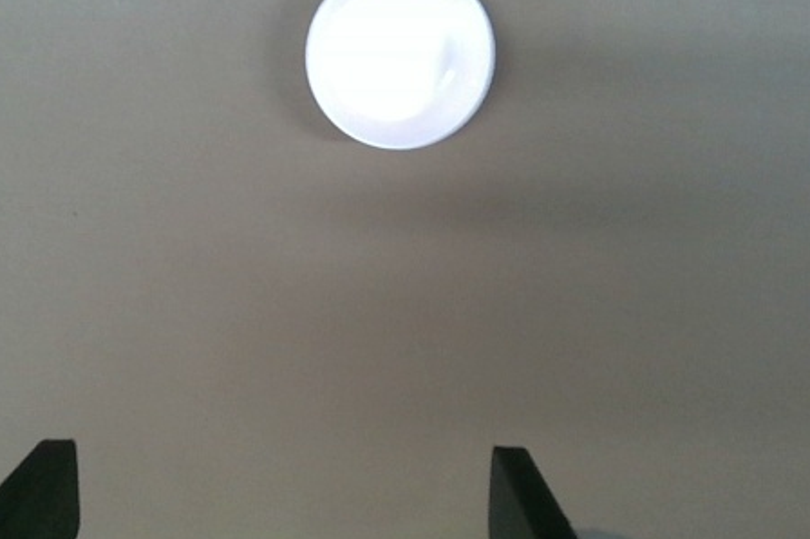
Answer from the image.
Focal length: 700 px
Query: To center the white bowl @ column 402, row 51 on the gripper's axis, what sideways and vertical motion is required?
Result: The offset is 2 in to the right and 6 in up.
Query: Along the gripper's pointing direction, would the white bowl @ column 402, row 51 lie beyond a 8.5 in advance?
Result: yes
